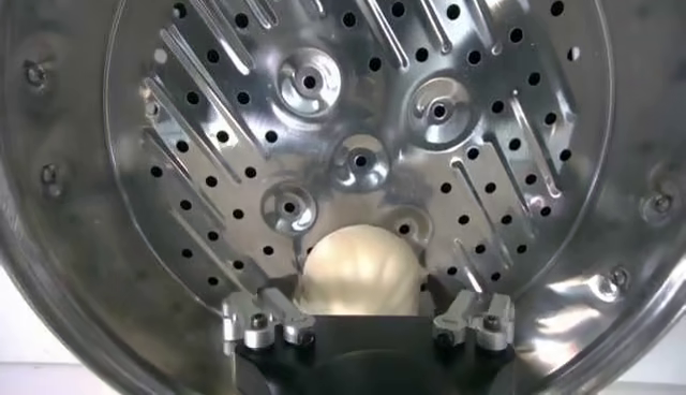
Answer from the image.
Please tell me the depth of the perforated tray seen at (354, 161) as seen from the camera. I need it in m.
0.204 m.

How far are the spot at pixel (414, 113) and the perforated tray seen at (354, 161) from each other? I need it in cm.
My estimate is 4.3 cm.

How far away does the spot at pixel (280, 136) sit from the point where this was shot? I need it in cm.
Its depth is about 19.7 cm.

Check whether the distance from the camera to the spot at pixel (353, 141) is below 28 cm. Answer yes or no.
yes

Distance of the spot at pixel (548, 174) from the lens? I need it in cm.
Its depth is about 20.7 cm.

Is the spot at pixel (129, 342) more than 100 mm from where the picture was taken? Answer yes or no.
yes

